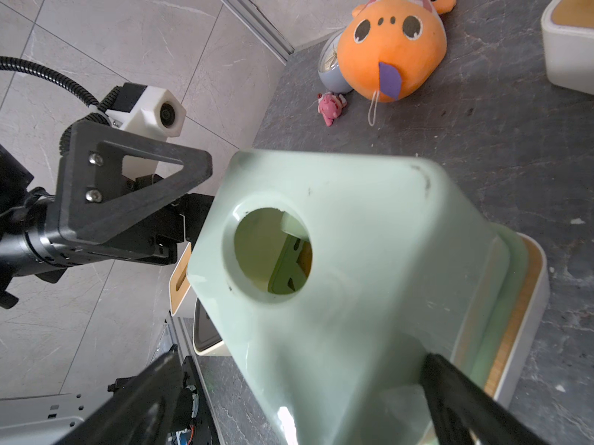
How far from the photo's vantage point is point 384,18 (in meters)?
0.271

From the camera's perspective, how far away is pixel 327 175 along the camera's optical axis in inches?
4.44

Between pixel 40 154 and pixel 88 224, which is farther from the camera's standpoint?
pixel 40 154

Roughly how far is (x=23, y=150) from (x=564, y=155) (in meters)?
0.804

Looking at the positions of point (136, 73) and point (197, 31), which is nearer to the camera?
point (136, 73)

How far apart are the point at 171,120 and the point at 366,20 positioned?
23.8cm

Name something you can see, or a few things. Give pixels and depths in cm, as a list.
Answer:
- pink toy (332, 104): 41.0 cm

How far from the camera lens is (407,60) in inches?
10.76

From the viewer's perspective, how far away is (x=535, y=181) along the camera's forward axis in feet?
0.682

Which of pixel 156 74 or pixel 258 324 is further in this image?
pixel 156 74

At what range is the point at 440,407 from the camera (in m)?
0.083

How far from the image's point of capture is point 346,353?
3.19 inches

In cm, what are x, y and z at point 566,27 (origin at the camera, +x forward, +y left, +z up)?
(17.3, -19.4, 13.0)

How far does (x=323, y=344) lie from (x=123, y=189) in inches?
5.84

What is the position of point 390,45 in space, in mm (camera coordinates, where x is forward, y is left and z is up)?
(268, -102, 179)

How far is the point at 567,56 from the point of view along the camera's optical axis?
18.5cm

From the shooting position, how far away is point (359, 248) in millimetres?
90

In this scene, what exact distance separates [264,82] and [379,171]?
2.335ft
